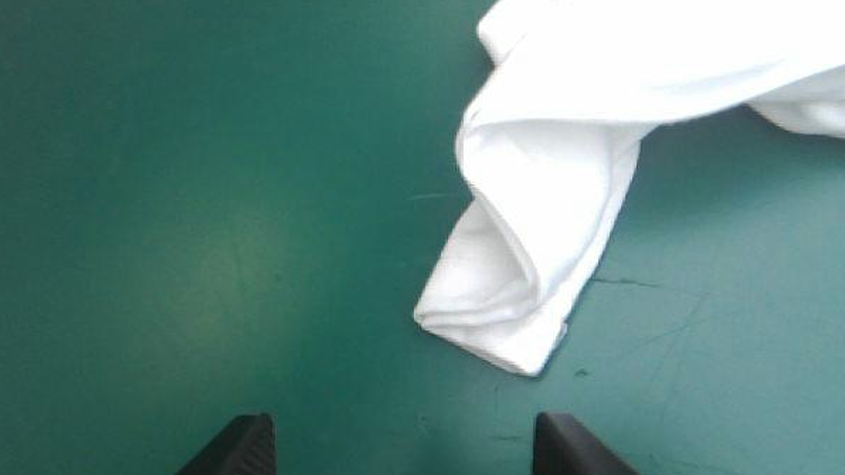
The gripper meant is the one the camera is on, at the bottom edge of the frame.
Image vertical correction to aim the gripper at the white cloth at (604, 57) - Up
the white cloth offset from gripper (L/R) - Right by 5 cm
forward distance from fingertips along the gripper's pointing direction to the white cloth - 6 cm
